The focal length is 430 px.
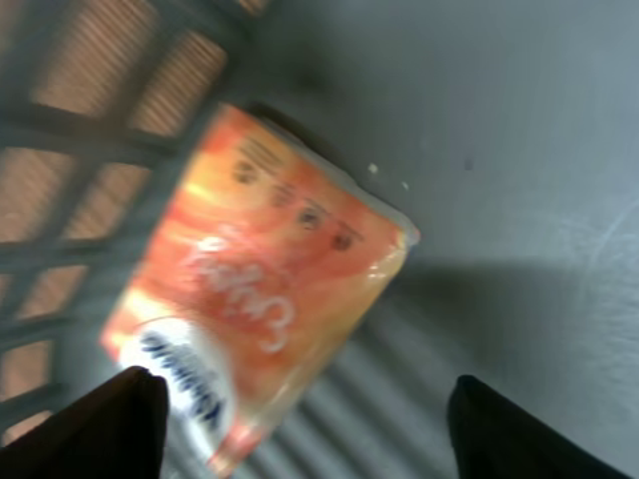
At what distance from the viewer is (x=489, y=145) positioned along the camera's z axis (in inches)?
4.04

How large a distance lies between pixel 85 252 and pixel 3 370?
0.141 ft

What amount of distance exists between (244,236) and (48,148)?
44 mm

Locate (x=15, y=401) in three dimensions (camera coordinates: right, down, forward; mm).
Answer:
(-91, 49, 125)

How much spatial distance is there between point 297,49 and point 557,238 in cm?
7.8

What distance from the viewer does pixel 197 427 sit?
107 millimetres

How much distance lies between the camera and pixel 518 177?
102 millimetres

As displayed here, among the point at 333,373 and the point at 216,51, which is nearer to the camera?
the point at 216,51

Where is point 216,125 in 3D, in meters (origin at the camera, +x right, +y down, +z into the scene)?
(-0.024, -0.027, 0.101)

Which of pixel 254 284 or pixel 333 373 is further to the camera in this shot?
pixel 333 373

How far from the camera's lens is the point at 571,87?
9.6cm

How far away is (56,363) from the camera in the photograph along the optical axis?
0.13 meters

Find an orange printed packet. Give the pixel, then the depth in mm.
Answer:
(264,288), 96 mm

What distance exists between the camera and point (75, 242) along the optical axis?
0.11m

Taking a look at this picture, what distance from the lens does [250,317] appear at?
0.323 ft

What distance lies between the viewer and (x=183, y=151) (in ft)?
0.37

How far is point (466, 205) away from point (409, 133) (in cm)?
2.3
